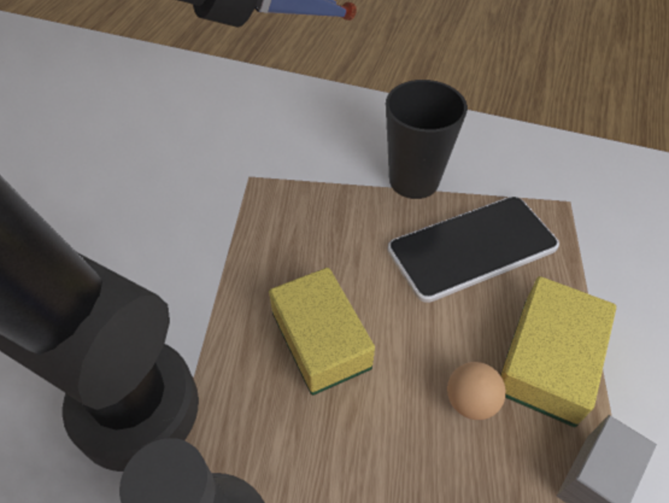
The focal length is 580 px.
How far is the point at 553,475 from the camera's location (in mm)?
426

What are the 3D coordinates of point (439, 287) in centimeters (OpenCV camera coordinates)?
(9.3, 3.2, 51.5)

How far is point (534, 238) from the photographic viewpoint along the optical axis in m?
0.549

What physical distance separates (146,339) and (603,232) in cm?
43.9

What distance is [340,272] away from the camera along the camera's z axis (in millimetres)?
535

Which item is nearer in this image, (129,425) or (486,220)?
(129,425)

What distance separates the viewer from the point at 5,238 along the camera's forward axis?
23.7 cm

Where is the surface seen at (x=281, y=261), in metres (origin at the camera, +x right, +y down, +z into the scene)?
(-0.050, 0.009, 0.542)

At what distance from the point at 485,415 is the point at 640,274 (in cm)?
22.4

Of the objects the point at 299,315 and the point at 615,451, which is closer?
the point at 615,451

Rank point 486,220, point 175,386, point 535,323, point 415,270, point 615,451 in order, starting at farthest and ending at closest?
point 486,220 → point 415,270 → point 535,323 → point 175,386 → point 615,451

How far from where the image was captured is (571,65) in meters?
1.759

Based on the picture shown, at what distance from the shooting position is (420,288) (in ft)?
1.687

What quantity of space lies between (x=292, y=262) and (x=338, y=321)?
0.103m

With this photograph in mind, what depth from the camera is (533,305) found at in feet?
1.537

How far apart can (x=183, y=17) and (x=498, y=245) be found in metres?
1.715

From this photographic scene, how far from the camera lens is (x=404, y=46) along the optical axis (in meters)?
1.820
